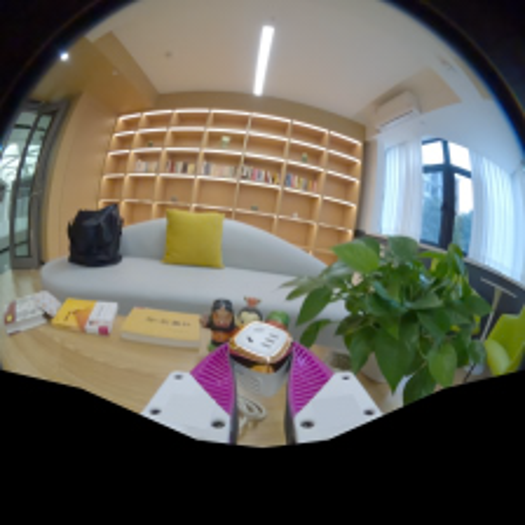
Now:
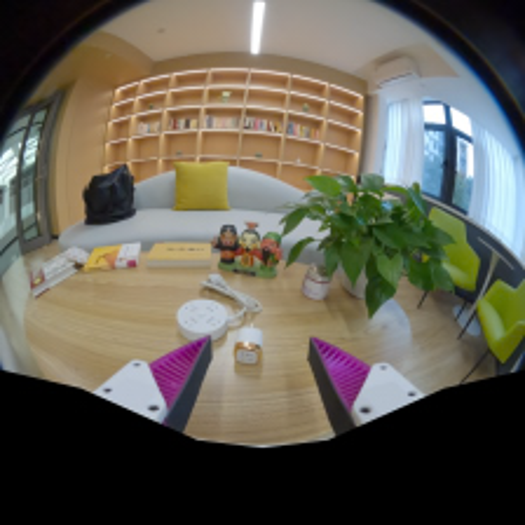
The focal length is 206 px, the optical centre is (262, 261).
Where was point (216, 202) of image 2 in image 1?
[209, 259]
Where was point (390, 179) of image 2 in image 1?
[387, 230]
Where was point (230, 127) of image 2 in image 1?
[228, 176]
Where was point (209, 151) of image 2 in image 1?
[205, 200]
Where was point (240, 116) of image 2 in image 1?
[238, 164]
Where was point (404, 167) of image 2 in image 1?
[402, 217]
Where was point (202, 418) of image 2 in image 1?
out of view
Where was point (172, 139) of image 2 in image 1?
[168, 182]
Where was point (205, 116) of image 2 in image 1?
[203, 161]
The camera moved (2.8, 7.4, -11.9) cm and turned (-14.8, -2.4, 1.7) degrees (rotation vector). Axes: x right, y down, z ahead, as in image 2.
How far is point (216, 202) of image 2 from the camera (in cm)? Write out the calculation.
In image 1: (209, 259)
Lens distortion: small
Without the rotation = (209, 259) rotated by (14.8, 2.4, -1.7) degrees = (216, 206)
Parallax in y = 206 - 202 = 4 px, too small to triangulate
Depth by eye ≈ 136.0 cm
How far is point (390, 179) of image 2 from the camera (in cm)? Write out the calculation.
In image 1: (387, 230)
Lens distortion: too large to triangulate
Depth by eye ≈ 237.6 cm
